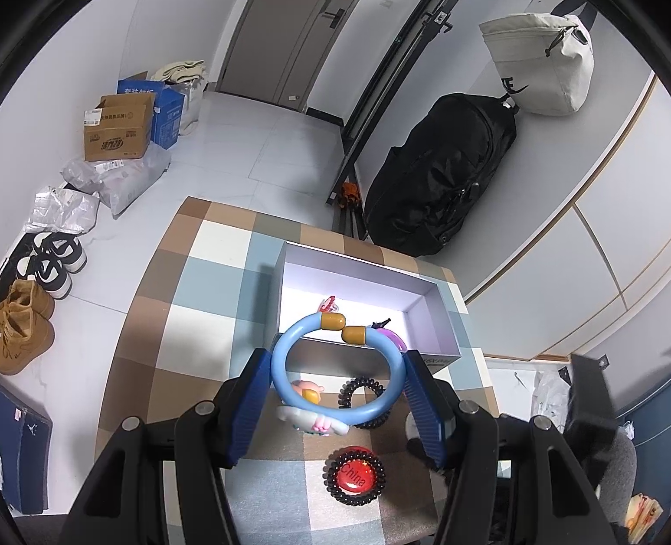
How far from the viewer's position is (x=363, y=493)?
0.163 metres

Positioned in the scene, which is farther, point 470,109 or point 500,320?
point 500,320

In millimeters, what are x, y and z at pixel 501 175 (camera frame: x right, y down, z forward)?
(361, -218, 478)

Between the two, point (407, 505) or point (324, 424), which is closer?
point (324, 424)

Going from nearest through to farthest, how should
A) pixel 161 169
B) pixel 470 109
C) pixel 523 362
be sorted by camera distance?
pixel 470 109 < pixel 161 169 < pixel 523 362

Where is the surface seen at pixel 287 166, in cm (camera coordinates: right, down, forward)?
(-25.4, -56.8, 133.1)

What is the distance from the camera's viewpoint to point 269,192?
111.5cm

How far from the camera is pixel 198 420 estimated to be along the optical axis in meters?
0.061

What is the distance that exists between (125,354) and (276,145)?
5.099ft

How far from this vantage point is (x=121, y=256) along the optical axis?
62.3cm

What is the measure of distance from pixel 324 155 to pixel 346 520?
176.9cm

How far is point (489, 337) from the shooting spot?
0.719 meters

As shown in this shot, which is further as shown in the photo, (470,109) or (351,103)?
(351,103)

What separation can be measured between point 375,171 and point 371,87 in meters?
1.136

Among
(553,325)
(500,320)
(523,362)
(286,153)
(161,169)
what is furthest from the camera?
(286,153)

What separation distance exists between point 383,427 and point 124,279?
0.760m

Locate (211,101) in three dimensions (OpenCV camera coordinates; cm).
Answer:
(-96.7, -137.0, 162.7)

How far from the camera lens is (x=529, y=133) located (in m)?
0.399

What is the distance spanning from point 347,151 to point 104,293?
1.716 metres

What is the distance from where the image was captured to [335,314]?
0.128m

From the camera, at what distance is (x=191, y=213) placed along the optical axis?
28.9cm

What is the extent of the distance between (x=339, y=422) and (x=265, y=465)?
0.126 metres

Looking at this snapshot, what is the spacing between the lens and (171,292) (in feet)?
0.713
